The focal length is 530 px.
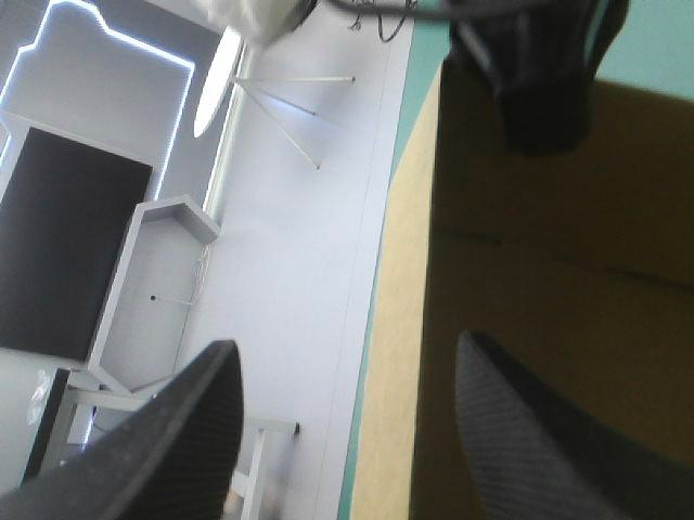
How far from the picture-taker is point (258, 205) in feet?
13.799

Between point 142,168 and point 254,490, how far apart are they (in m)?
3.520

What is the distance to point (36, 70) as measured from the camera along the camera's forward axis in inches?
192.21

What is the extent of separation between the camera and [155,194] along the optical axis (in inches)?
206.30

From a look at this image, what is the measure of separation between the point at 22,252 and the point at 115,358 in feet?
3.963

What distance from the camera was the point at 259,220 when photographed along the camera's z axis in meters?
4.104

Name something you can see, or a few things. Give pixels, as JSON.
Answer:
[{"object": "raised brown wall", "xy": [522, 249]}]

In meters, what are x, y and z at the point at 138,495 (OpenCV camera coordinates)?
(-0.024, 0.031, 0.064)

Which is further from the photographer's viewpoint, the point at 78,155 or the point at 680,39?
the point at 78,155

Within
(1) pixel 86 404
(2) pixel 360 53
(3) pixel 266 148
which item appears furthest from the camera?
(3) pixel 266 148

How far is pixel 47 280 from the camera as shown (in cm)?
470.4

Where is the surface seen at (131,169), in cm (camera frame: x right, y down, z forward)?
(-202.1, -61.3, 516.9)

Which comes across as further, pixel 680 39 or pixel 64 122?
pixel 64 122

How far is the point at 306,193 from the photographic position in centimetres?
336.6

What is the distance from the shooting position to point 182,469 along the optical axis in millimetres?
82

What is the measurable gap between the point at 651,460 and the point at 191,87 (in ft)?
19.362

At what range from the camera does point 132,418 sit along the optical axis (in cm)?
8.4

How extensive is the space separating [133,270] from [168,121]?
151.4 centimetres
